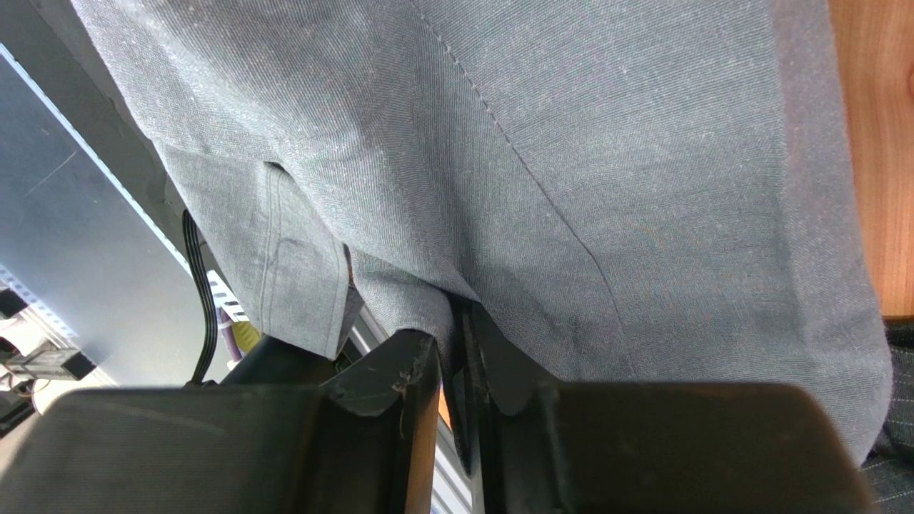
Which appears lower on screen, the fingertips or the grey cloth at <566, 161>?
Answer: In the photo, the fingertips appear lower than the grey cloth at <566, 161>.
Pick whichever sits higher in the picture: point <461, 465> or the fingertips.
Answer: The fingertips are higher in the picture.
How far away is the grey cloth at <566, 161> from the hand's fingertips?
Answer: Distance is 0.060 metres.
